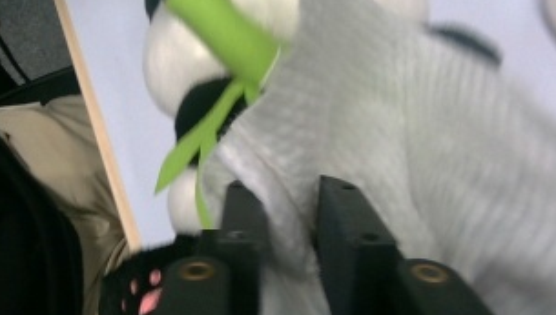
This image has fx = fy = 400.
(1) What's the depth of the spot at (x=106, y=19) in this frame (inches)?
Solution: roughly 10.9 inches
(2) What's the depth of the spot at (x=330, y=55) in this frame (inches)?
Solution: roughly 5.3 inches
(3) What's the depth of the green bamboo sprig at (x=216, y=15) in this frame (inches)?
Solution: roughly 6.1 inches
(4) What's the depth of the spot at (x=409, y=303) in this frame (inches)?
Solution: roughly 2.4 inches
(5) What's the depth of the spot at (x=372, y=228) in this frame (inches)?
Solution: roughly 3.0 inches
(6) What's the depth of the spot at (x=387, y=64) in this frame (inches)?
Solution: roughly 6.2 inches
